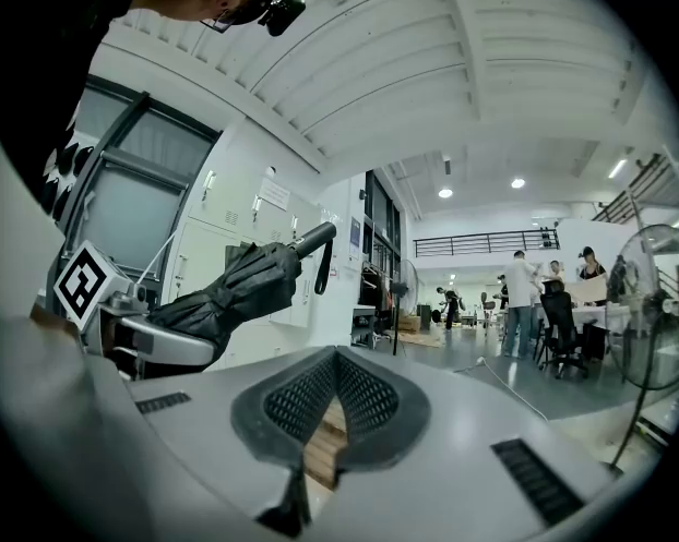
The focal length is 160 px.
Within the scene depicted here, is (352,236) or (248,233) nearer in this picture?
(248,233)

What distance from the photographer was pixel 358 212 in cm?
280.9

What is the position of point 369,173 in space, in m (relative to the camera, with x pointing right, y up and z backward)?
(0.825, 2.659, -4.077)

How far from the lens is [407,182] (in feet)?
15.792

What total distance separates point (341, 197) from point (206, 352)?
2.550 metres

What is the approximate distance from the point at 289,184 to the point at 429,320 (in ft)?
16.857

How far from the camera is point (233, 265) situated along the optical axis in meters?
0.178

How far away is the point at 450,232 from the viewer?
5.507 metres

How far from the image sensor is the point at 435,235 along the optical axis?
5834mm

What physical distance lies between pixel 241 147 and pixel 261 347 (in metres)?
1.627

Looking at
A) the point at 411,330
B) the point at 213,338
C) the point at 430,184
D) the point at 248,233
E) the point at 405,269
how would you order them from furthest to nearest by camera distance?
1. the point at 430,184
2. the point at 411,330
3. the point at 405,269
4. the point at 248,233
5. the point at 213,338

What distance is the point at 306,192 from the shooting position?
179.2cm

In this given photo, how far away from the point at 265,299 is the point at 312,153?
2.172m

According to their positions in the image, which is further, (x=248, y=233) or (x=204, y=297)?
(x=248, y=233)

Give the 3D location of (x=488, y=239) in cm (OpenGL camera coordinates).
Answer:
(536.6, 111.4, -468.6)

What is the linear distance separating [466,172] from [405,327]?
490.9 cm

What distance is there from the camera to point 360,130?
4.804 ft

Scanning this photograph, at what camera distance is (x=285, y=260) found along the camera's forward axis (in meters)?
0.199

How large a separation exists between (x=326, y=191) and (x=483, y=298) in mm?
4549

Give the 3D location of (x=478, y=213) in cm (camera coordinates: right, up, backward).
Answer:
(525.8, 215.9, -493.4)

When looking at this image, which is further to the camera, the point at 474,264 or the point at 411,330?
the point at 474,264

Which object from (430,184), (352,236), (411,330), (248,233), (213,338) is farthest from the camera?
(430,184)

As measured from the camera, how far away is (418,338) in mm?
3536
